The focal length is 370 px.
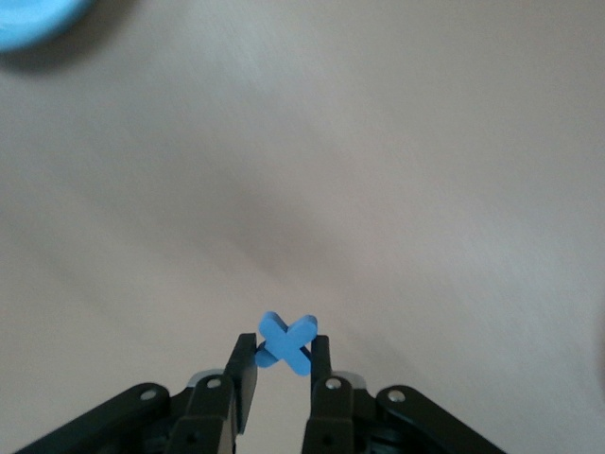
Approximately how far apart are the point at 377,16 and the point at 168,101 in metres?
0.14

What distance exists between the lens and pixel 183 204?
0.25 m

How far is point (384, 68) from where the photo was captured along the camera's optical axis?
0.22 m

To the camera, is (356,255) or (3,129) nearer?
(356,255)

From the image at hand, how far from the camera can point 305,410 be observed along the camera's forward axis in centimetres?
25.0

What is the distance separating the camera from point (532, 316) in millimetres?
218

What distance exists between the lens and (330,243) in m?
0.23

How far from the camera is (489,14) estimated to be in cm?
20.4

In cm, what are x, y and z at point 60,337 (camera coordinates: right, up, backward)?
(-18.6, -8.1, -27.6)

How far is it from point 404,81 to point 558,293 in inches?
6.09

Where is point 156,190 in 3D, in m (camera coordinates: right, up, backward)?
(-0.102, 0.028, -0.250)

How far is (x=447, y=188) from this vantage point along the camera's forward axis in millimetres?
219

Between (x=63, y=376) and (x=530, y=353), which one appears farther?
(x=63, y=376)

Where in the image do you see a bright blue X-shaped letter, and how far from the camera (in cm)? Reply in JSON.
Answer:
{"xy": [285, 343], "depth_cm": 15.4}

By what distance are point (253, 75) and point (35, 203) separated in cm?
18.7

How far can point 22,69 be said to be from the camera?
25.5 centimetres

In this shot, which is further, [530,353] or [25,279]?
[25,279]

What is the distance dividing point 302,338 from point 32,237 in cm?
23.7
